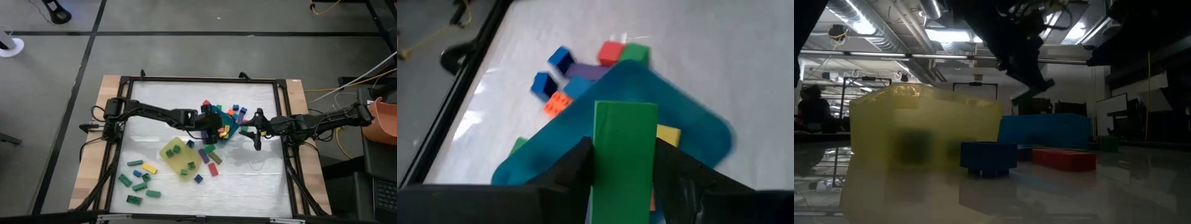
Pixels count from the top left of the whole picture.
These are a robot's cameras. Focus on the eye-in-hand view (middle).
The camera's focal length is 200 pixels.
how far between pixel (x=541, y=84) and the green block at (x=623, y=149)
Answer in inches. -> approx. 8.1 inches
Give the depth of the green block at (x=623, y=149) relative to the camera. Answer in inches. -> approx. 3.6 inches
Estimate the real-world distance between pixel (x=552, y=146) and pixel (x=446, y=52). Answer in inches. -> approx. 12.4 inches
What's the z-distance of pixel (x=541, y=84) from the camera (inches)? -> approx. 10.6 inches
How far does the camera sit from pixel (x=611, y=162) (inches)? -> approx. 3.6 inches
